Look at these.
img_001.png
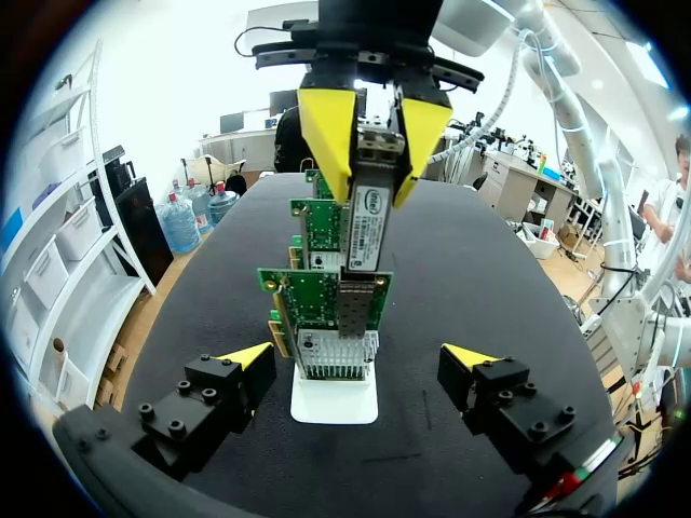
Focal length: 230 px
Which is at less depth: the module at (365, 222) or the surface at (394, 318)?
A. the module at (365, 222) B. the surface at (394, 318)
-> A
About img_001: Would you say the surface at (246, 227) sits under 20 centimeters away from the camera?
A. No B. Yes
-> A
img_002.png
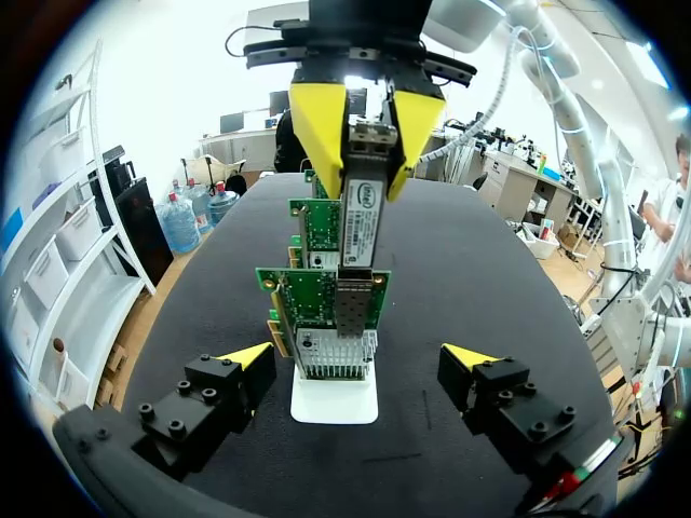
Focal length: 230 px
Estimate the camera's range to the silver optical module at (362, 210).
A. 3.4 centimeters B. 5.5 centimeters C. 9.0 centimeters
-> C
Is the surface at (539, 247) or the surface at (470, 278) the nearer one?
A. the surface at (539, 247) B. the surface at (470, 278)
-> B
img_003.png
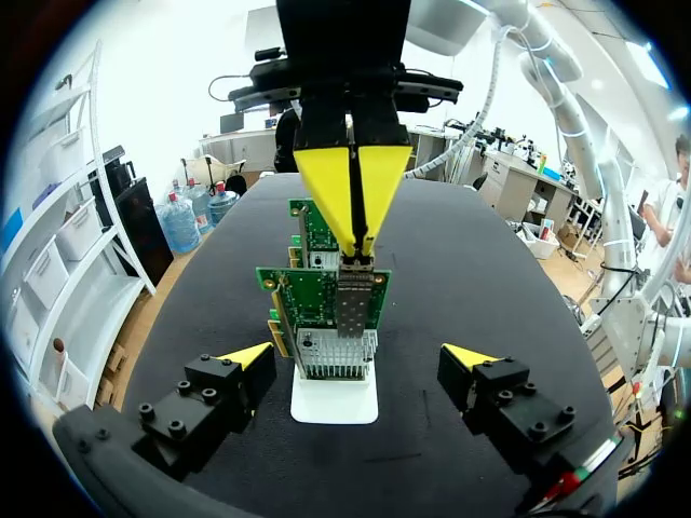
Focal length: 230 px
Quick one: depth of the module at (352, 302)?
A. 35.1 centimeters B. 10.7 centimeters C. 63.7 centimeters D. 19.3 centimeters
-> B
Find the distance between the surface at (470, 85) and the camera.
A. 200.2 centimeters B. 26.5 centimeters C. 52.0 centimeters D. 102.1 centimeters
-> A
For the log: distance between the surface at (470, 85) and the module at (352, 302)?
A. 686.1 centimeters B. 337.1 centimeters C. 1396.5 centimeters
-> B
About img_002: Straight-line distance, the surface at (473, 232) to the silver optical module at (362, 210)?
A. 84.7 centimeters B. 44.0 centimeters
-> B
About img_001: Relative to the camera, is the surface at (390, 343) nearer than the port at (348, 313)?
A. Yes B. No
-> B
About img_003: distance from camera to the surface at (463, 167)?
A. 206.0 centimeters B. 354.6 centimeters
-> A
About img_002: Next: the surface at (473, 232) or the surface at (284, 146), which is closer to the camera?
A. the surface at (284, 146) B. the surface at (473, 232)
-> B
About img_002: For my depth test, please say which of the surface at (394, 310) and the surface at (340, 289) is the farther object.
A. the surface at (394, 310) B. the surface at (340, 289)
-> A
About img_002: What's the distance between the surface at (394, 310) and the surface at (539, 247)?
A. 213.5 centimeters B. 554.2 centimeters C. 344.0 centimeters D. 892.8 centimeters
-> A
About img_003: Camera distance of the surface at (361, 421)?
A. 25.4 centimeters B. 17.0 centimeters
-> B
